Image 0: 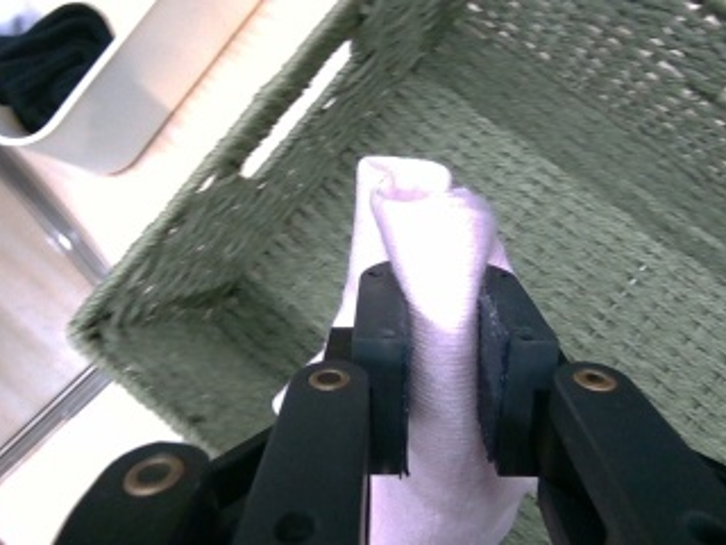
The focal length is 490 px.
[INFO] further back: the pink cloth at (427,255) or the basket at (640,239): The basket
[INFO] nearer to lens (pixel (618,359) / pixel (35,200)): Pixel (618,359)
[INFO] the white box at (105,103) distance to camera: 27 centimeters
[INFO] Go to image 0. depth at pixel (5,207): 33 centimeters
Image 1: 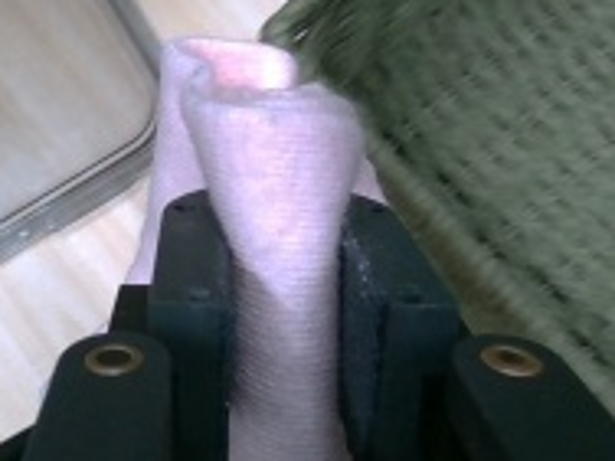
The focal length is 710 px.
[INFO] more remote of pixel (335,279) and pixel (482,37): Pixel (482,37)
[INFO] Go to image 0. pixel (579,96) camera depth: 29 centimeters
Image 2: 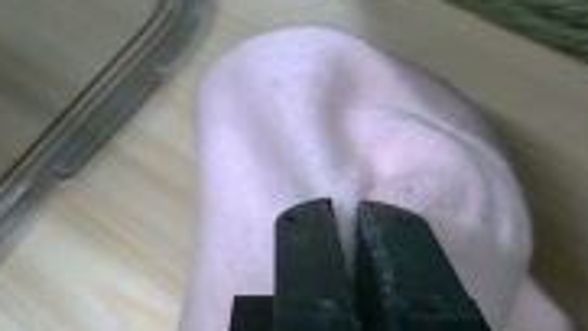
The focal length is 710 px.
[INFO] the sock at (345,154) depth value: 13 centimeters
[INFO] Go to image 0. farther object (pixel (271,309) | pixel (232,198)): Pixel (271,309)
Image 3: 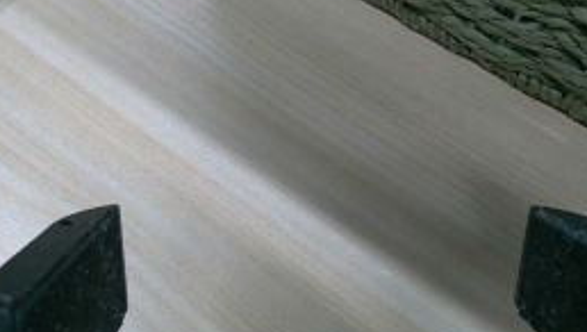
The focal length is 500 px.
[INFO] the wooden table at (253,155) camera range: 14 centimeters
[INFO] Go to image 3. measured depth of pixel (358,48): 15 centimeters
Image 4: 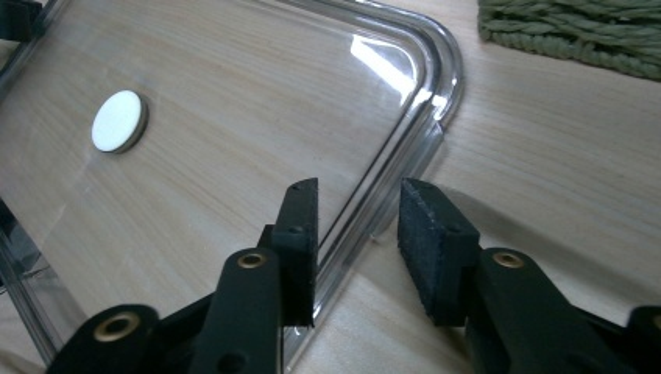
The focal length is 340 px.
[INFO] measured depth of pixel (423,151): 12 centimeters
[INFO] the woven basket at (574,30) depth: 9 centimeters
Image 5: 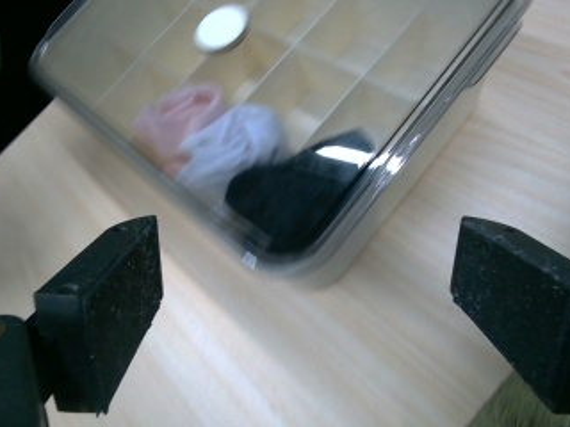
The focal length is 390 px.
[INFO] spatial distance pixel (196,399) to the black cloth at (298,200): 15 centimeters
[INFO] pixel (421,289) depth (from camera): 23 centimeters
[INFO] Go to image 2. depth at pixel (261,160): 13 centimeters
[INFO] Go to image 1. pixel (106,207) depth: 29 centimeters
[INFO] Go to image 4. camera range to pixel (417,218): 8 centimeters
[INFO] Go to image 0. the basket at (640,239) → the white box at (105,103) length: 31 centimeters
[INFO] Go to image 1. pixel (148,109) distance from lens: 29 centimeters
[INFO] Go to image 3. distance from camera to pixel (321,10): 15 centimeters
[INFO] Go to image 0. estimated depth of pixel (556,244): 29 centimeters
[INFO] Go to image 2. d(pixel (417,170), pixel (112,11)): 13 centimeters
